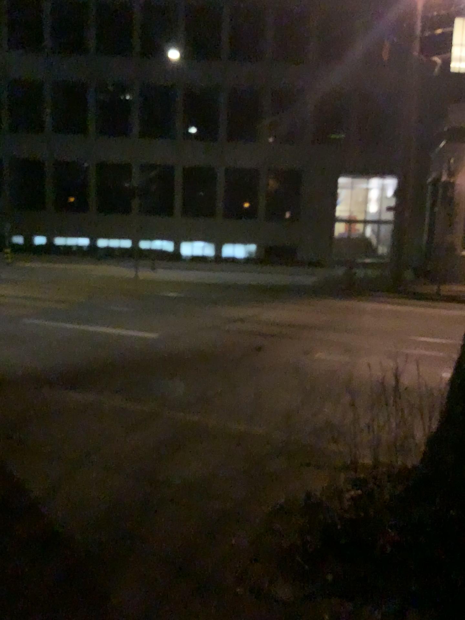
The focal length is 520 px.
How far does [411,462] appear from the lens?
2.82 metres

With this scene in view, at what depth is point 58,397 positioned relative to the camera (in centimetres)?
494

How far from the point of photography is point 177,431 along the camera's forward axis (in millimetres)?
4129

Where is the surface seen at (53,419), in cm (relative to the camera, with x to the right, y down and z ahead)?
(-147, 95, 430)

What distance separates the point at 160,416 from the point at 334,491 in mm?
2064

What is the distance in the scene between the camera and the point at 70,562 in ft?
7.65

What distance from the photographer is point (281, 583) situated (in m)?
2.15

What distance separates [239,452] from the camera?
369cm

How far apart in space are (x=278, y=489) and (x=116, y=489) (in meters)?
0.93

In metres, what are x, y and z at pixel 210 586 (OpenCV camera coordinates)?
(-0.09, 1.18, 2.17)

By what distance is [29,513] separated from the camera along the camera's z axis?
2684 millimetres

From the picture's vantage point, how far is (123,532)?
2.54 metres

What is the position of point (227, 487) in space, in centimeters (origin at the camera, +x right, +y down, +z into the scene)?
(-2, 108, 306)

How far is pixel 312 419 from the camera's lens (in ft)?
15.4
